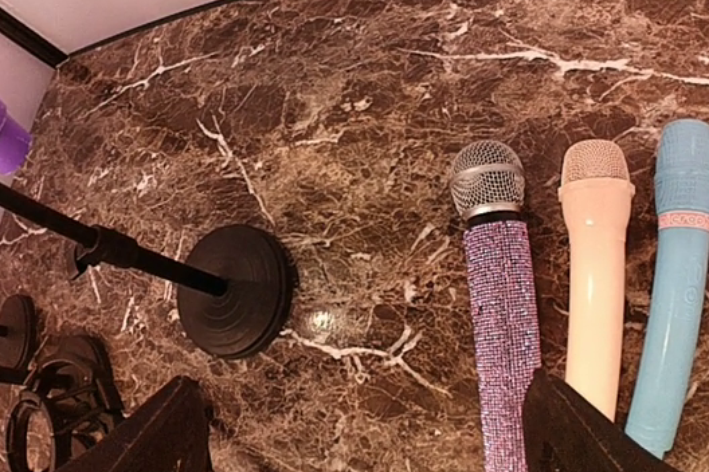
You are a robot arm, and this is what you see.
Coming at the glittery microphone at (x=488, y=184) from the side opposite the gripper: is that from the left or right in the image?
Answer: Right
Is the gripper's right side, from the camera's view, the side facing the glittery microphone?
Answer: Yes
With x increasing rightward, is the step dx from the stand at (x=237, y=278) to the image centre positive?
Answer: Yes
Viewed in portrait after a clockwise quarter-turn, does the stand at (x=237, y=278) lie toward the bottom or top?
Answer: Top
